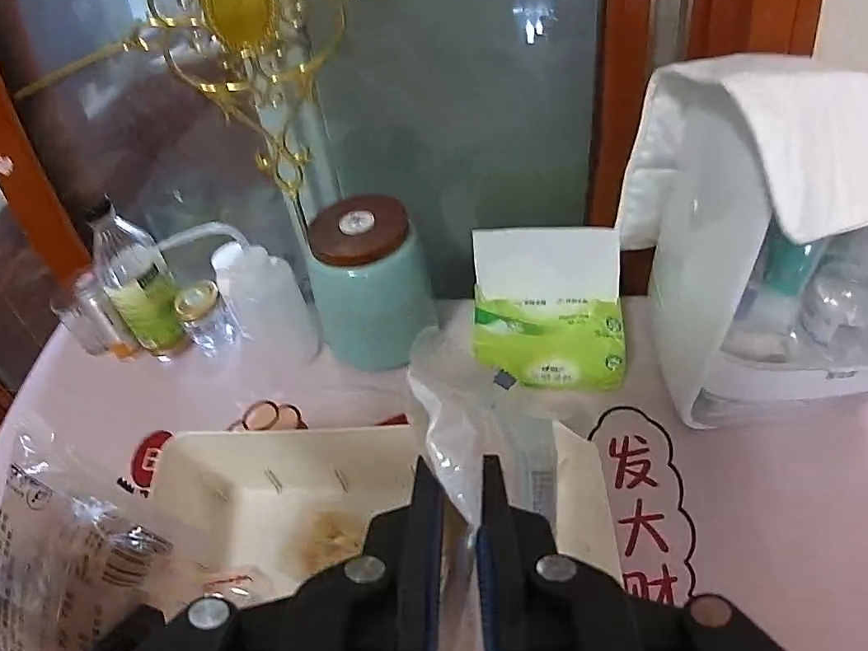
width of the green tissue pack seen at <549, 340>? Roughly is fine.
12 cm

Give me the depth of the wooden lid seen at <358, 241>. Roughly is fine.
39 cm

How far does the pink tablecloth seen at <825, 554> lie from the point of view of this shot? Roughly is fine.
30 cm

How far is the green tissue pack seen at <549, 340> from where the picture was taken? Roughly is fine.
40 cm

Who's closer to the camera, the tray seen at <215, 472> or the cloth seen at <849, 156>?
the cloth

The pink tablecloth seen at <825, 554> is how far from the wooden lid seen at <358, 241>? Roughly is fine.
46 cm

